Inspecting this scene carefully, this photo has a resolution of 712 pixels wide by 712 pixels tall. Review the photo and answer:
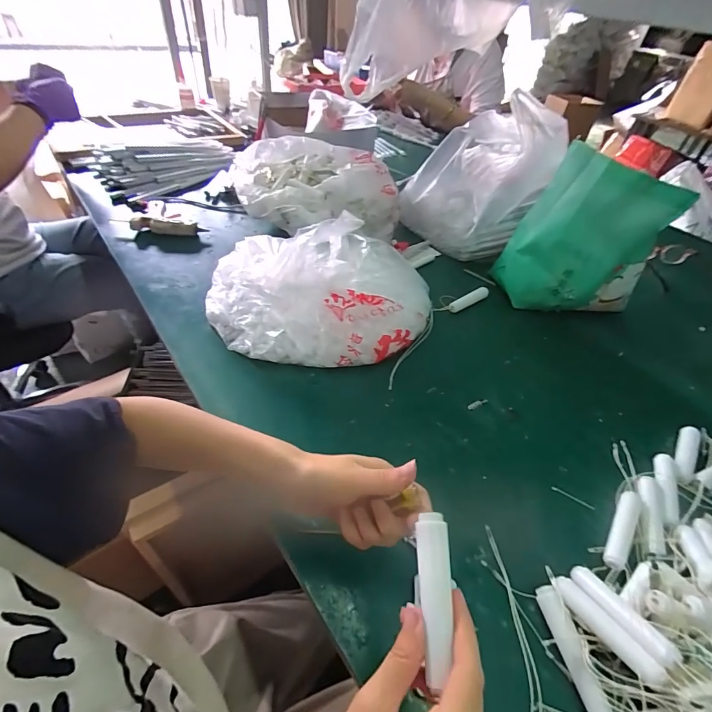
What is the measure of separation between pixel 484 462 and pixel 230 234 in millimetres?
656

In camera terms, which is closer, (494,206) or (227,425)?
(227,425)

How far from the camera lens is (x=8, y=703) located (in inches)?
7.21

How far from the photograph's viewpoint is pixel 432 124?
1.477 meters

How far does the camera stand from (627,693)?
28.8 cm

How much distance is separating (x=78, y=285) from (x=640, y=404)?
1265mm

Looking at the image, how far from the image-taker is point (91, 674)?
0.799 feet

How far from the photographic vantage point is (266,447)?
0.328 meters

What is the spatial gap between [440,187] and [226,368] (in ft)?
1.834

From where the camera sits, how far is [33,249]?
0.959m

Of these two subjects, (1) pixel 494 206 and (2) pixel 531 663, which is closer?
(2) pixel 531 663

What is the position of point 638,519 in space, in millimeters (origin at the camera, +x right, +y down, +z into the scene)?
(296, 171, 401)

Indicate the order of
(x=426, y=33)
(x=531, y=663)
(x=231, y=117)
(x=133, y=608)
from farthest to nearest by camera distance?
(x=231, y=117), (x=426, y=33), (x=133, y=608), (x=531, y=663)

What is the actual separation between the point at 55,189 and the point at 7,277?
1158 millimetres

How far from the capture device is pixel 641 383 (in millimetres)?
570

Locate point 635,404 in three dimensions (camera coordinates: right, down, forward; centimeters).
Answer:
(39.0, 6.8, 53.4)

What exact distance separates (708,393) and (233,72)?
2.070 meters

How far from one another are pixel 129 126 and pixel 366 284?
1.028 meters

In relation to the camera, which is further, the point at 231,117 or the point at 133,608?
the point at 231,117

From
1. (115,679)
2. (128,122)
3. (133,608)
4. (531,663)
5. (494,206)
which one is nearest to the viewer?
(115,679)

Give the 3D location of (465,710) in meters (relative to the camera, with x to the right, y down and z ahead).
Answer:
(0.053, 0.170, 0.184)

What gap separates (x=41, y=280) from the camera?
0.936m

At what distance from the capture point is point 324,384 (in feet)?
1.683
